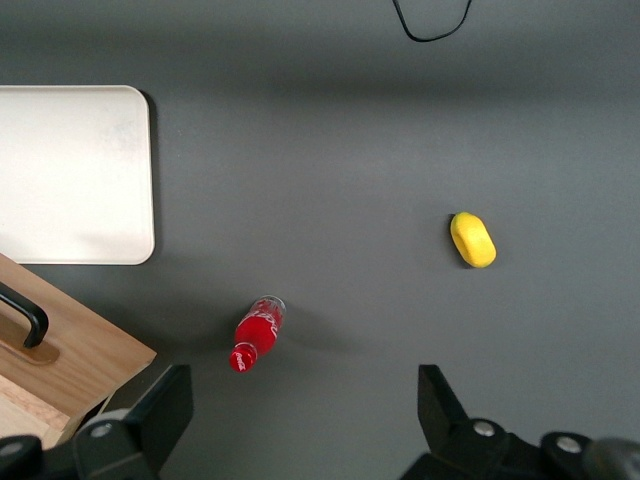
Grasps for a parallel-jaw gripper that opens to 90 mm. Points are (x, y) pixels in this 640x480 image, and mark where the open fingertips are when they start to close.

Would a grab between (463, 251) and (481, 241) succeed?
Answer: No

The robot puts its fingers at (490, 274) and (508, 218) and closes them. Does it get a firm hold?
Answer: No

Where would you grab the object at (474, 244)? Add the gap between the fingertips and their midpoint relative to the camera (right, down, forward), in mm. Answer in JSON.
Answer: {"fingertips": [[462, 268], [479, 210]], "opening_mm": 89, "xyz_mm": [217, -1, 572]}

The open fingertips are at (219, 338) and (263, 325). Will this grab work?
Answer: No

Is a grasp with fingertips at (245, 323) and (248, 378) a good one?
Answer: Yes

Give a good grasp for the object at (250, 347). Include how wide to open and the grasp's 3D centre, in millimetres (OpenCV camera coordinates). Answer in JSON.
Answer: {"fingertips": [[228, 341], [265, 360]], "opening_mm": 50, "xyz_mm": [-92, 130, 453]}

